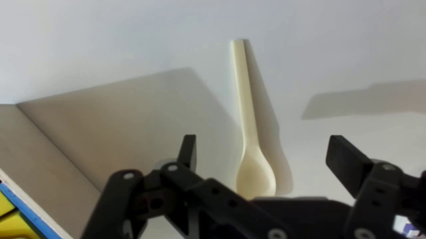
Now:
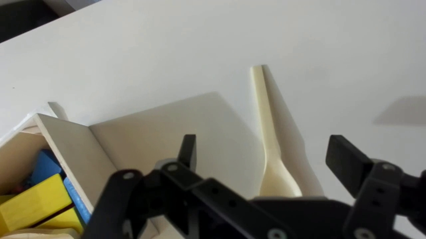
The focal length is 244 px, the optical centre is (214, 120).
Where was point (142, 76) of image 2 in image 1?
[91, 38]
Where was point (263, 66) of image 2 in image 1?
[244, 41]
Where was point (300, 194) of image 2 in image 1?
[273, 179]
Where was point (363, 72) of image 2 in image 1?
[340, 59]
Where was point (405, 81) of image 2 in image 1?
[372, 71]
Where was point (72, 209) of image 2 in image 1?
[17, 216]
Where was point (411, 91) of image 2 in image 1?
[374, 81]
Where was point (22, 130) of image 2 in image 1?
out of view
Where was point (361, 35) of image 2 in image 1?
[344, 17]
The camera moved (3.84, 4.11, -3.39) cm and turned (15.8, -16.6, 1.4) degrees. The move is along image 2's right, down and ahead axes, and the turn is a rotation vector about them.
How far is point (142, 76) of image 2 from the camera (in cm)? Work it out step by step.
Match in image 1: (91, 38)
Lens distortion: small
Corrected for the turn = (91, 38) rotated by (-15.8, 16.6, -1.4) degrees = (173, 114)
Disparity in y = 114 - 76 = 38 px
Pixels from centre = 114 - 120 = -6 px
Depth = (focal length * move down - pixels from centre * move ahead) / disparity = (244 * 4.11 - (-6) * (-3.39)) / 38 = (1002.84 - 20.34) / 38 = 982.5 / 38 = 25.9 cm
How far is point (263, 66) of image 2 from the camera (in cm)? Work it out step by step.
Match in image 1: (244, 41)
Lens distortion: small
Corrected for the turn = (244, 41) rotated by (-15.8, 16.6, -1.4) degrees = (316, 106)
Disparity in x = 316 - 263 = 53 px
Pixels from centre = 316 - 214 = 102 px
Depth = (focal length * move right - pixels from centre * move ahead) / disparity = (244 * 3.84 - 102 * (-3.39)) / 53 = (936.96 - (-345.78)) / 53 = 1282.74 / 53 = 24.2 cm
